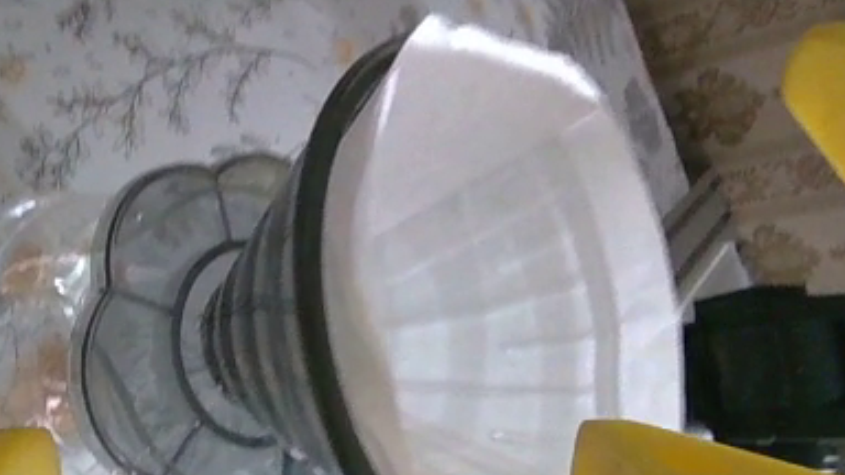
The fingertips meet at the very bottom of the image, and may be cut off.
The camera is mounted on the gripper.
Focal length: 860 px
what sideways move puts the gripper in line with the dripper near 172,368 (millimeters)? A rough figure will do. Answer in JSON. Use signs: + is right. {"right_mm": -31}
What is the remaining forward travel for the fingers to reach the dripper near 172,368 (millimeters)? A rough figure will do. Answer in JSON. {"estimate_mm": 81}
